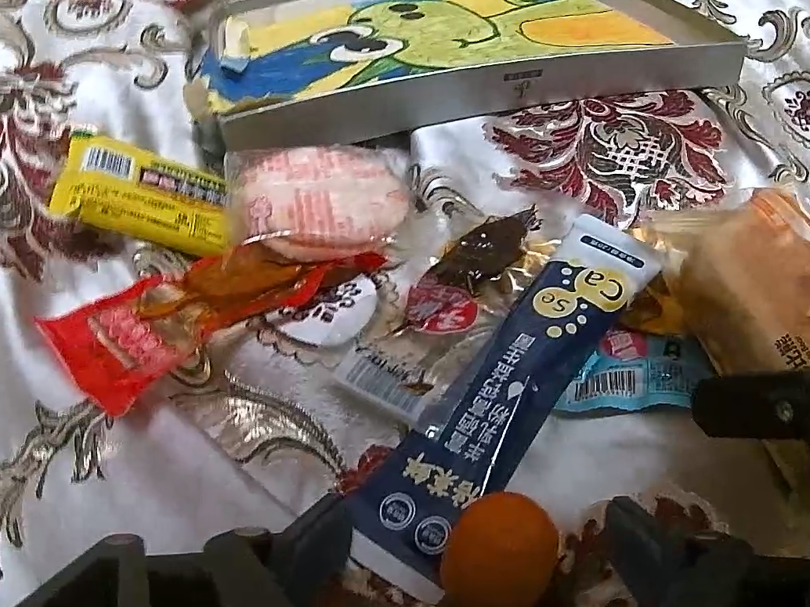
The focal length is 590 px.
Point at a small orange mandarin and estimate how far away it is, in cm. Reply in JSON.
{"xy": [500, 558], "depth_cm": 14.5}
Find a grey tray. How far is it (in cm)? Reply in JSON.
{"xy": [704, 56], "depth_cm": 32.9}
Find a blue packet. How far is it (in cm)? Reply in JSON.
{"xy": [634, 370], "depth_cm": 22.1}
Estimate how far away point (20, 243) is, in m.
0.190
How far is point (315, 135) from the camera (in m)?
0.281
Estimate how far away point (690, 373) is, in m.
0.219
